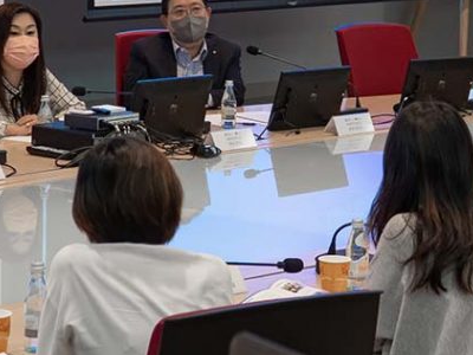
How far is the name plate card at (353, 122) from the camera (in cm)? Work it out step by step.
Opposite edges: (326, 128), (373, 123)
Physical size across the line of sight: about 18.3 cm
Size in the image = sqrt((373 - 326)^2 + (128 - 123)^2) = 47 px
Focal length: about 1560 px
Depth = focal length * physical size / size in the image = 1560 * 18.3 / 47 = 607.4 cm
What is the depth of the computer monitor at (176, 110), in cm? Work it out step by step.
Opposite edges: (131, 102), (208, 102)
Physical size across the line of sight: about 27.5 cm
Size in the image = 208 - 131 = 77 px
Depth = focal length * physical size / size in the image = 1560 * 27.5 / 77 = 557.1 cm
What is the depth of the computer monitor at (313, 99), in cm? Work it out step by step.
Opposite edges: (274, 95), (346, 94)
Physical size across the line of sight: about 28.6 cm
Size in the image = sqrt((346 - 274)^2 + (95 - 94)^2) = 72 px
Depth = focal length * physical size / size in the image = 1560 * 28.6 / 72 = 619.7 cm
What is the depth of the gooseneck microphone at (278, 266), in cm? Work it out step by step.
Opposite edges: (226, 264), (304, 264)
Physical size across the line of sight: about 19.4 cm
Size in the image = 304 - 226 = 78 px
Depth = focal length * physical size / size in the image = 1560 * 19.4 / 78 = 388.0 cm
